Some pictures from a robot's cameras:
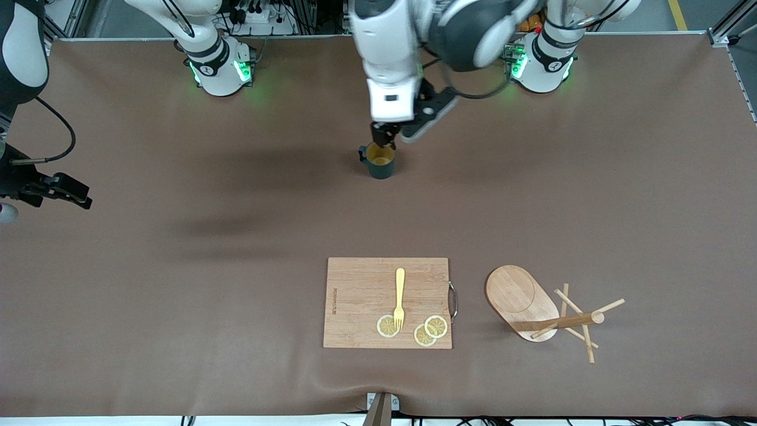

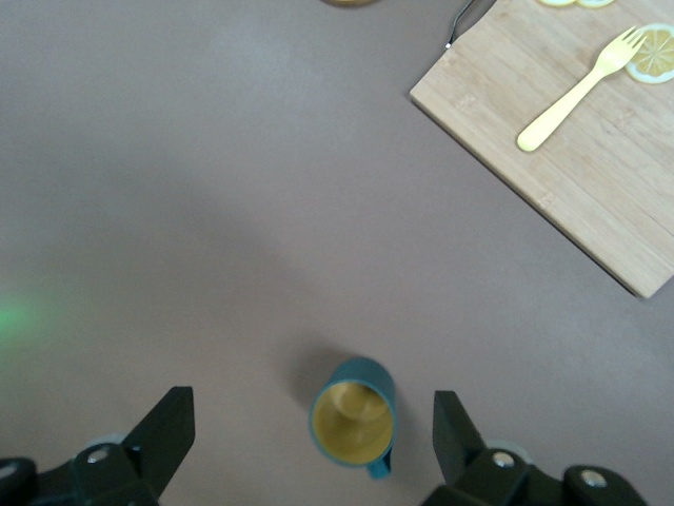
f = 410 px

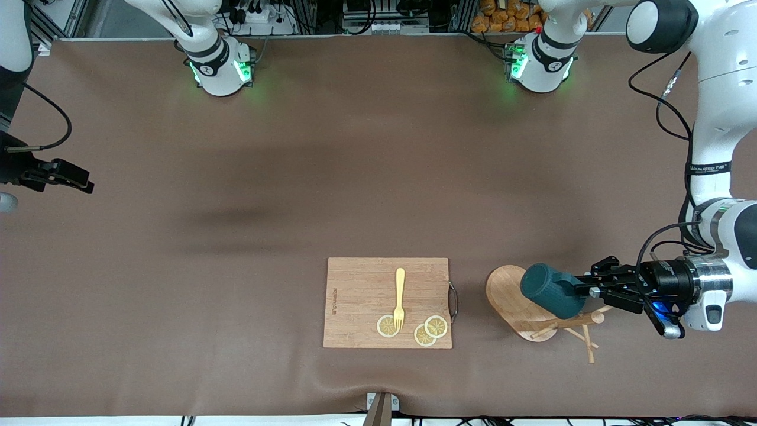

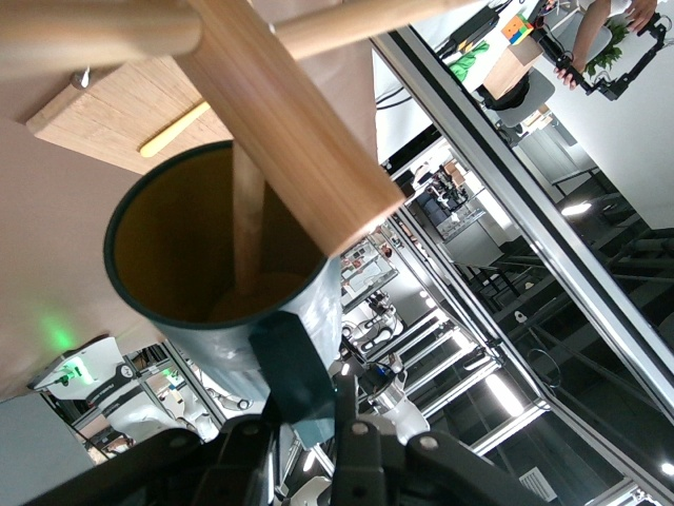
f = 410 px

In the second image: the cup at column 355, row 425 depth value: 454 millimeters
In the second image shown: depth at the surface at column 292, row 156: 483 millimeters
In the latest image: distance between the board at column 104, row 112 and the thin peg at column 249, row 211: 363 millimeters
